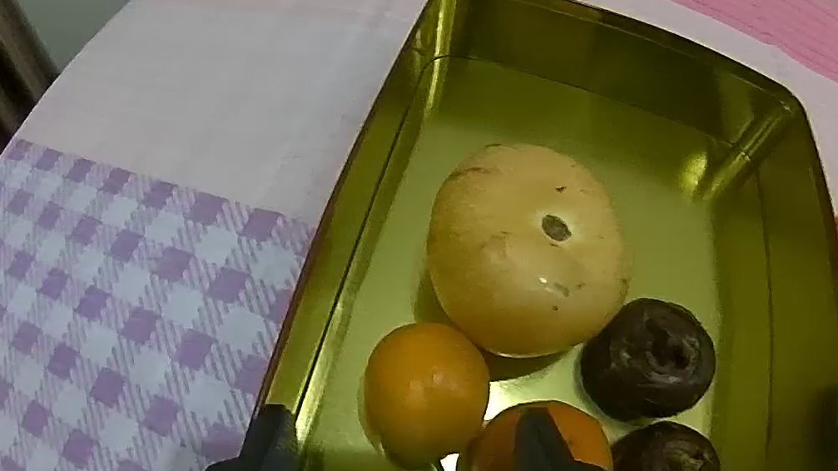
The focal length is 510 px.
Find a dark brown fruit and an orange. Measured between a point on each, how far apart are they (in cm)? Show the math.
Dark brown fruit: pixel (652, 360), depth ≈ 14.6 cm
Orange: pixel (426, 379), depth ≈ 13.4 cm
Gap across the image ≈ 7.2 cm
Depth gap = 14.6 - 13.4 = 1.2 cm
Straight-line distance = √(gap across the image² + depth gap²) = √(7.2² + 1.2²) = 7.3 cm
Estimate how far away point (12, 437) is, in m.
0.150
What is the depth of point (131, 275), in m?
0.179
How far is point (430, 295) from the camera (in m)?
0.179
